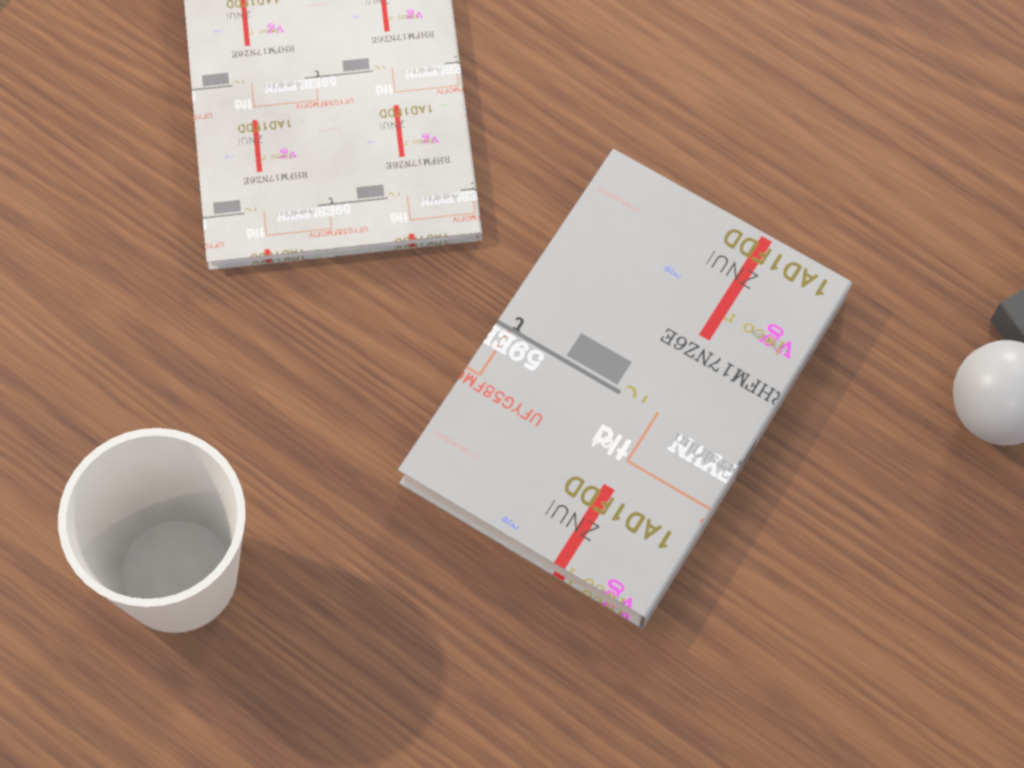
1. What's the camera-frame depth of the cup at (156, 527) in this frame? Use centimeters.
approximately 104.5 cm
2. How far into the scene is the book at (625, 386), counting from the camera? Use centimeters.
approximately 105.4 cm
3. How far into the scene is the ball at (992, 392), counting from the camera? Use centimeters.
approximately 103.1 cm
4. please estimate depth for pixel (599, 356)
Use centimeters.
approximately 105.9 cm
